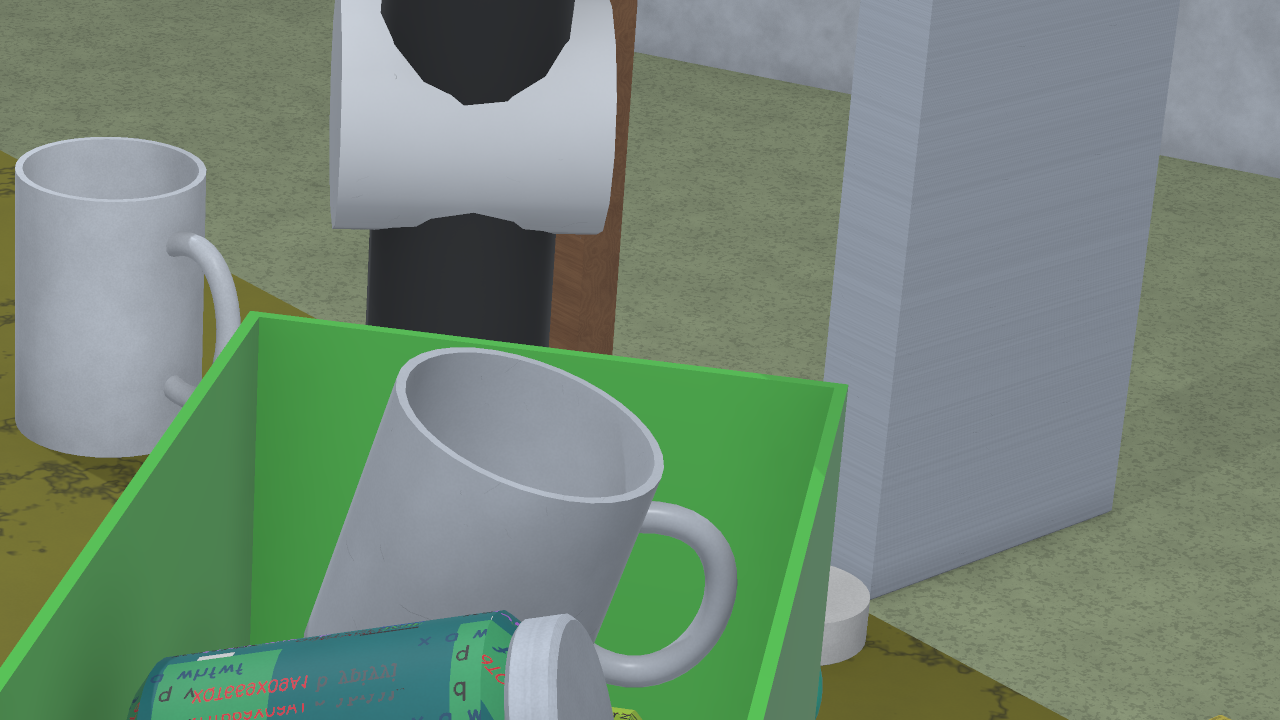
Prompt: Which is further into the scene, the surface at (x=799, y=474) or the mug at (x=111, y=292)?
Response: The mug at (x=111, y=292)

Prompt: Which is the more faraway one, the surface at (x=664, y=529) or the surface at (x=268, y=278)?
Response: The surface at (x=268, y=278)

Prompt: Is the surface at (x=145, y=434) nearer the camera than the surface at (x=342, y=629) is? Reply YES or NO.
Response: NO

